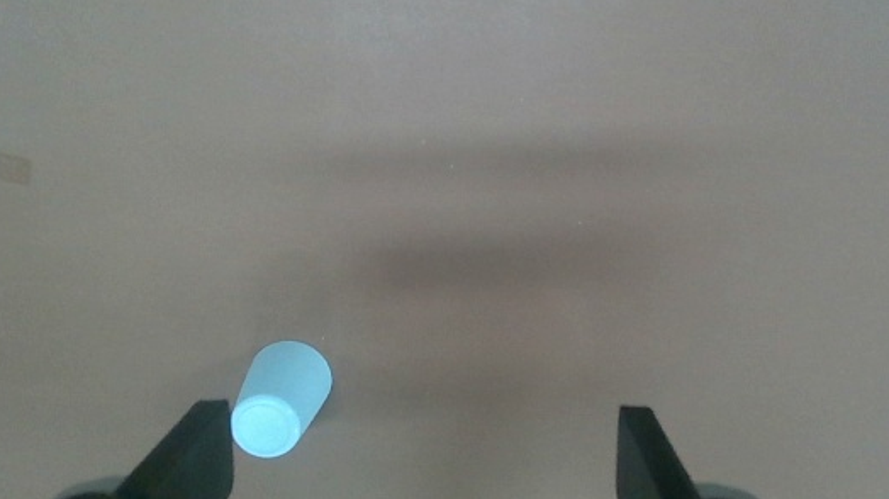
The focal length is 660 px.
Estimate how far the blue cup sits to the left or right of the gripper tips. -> 0.137 m left
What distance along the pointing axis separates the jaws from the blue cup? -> ~0.338 m
